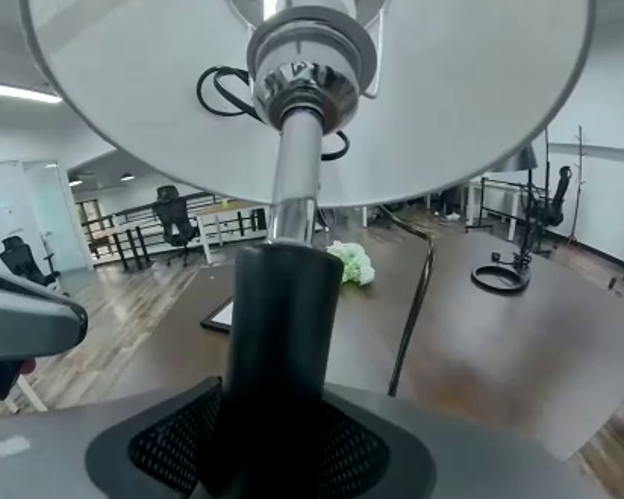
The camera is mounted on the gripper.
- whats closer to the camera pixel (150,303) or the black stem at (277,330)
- The black stem at (277,330)
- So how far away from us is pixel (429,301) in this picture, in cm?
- ~47.4 centimetres
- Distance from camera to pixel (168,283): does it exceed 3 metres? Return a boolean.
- False
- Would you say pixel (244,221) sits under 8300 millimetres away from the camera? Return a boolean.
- True
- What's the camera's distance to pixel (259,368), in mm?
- ~68 millimetres
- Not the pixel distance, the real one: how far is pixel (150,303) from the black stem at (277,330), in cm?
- ~257.7 centimetres
